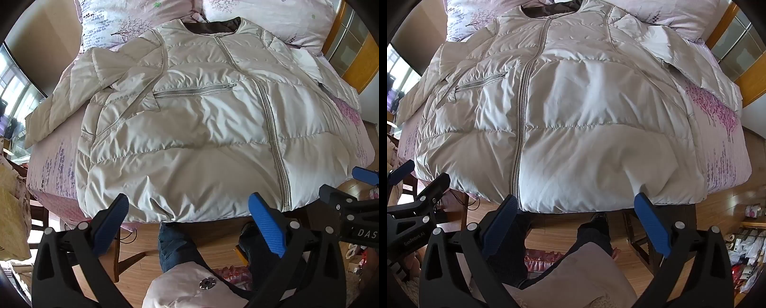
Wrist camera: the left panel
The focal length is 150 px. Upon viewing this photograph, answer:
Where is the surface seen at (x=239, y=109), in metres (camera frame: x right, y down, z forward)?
(0.070, -0.064, 0.186)

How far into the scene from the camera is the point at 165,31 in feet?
1.016

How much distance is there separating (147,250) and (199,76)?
46.80 inches

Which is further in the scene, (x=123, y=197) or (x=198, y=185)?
(x=198, y=185)

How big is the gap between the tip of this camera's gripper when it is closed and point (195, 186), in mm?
12

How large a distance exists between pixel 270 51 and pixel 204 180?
410mm

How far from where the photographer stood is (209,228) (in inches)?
36.06

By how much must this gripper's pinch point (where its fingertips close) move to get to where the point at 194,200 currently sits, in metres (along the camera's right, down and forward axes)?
(0.005, 0.007, 0.001)

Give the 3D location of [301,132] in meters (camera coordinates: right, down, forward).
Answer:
(0.172, -0.036, 0.172)

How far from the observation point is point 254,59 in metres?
0.260

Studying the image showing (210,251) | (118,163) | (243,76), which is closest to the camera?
(118,163)

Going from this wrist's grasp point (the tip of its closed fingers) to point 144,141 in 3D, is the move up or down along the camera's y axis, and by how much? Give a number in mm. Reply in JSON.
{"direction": "up", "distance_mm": 52}

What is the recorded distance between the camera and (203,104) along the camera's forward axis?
0.654 feet

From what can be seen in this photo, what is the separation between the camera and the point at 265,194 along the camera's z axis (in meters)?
0.145

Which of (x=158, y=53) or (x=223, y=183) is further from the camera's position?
(x=158, y=53)

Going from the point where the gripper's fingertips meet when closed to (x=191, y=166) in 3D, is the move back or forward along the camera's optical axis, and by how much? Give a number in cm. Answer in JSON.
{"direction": "forward", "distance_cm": 2.4}

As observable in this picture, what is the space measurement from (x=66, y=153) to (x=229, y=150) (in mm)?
315

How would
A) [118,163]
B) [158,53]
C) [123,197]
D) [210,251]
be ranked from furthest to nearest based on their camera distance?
[210,251]
[158,53]
[118,163]
[123,197]

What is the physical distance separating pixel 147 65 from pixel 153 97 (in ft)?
0.413

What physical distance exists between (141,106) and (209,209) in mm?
164

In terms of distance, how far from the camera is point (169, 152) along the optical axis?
0.168m

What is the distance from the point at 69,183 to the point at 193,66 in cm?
31.7

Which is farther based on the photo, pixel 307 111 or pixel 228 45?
pixel 228 45

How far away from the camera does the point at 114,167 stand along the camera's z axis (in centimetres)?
16.5

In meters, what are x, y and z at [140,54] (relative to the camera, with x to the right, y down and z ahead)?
(-0.121, -0.253, 0.285)

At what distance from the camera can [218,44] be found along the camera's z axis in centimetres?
29.9

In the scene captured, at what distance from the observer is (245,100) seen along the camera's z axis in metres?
0.188
